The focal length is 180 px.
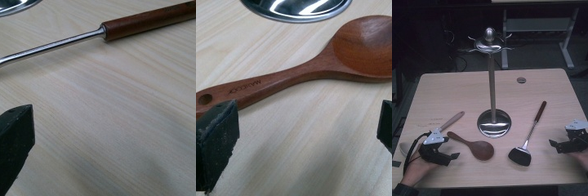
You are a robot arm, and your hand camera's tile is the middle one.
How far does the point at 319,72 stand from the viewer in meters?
0.145

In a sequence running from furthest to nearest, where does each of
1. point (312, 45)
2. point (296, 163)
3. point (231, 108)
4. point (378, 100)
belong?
point (312, 45) > point (378, 100) > point (296, 163) > point (231, 108)

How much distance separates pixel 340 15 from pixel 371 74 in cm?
9.7

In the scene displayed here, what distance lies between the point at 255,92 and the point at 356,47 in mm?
101

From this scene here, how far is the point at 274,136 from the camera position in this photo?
129mm

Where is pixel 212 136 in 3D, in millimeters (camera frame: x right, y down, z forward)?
(-30, 15, 66)

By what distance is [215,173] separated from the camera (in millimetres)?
69

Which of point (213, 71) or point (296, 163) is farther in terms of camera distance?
point (213, 71)

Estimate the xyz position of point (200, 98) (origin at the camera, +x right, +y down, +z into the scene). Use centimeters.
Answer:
(-6.8, 0.0, 12.8)

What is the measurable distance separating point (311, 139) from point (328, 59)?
6.8cm

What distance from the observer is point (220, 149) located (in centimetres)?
7.2

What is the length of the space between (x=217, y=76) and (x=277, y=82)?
0.183 ft

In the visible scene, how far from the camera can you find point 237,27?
0.185 m

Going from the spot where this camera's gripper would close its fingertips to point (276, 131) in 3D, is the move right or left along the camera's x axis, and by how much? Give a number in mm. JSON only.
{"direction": "left", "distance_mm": 22}

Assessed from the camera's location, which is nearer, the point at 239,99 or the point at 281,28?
the point at 239,99

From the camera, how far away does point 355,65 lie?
149 millimetres

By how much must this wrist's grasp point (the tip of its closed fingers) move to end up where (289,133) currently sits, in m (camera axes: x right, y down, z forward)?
(-0.012, 0.019, 0.017)

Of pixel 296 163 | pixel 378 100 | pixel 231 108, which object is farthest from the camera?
pixel 378 100

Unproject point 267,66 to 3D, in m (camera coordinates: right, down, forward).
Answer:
(-0.024, -0.029, 0.161)

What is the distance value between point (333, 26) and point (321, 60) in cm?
6.8

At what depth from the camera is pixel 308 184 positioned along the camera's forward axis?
0.375ft

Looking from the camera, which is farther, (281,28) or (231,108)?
(281,28)

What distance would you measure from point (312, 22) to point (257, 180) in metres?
0.164

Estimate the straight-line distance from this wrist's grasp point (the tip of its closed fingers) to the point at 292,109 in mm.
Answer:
29

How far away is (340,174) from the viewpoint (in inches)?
4.65

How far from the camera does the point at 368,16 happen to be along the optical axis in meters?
0.177

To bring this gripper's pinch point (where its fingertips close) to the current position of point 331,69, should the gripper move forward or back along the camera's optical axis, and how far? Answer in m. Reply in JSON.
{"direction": "forward", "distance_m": 0.031}
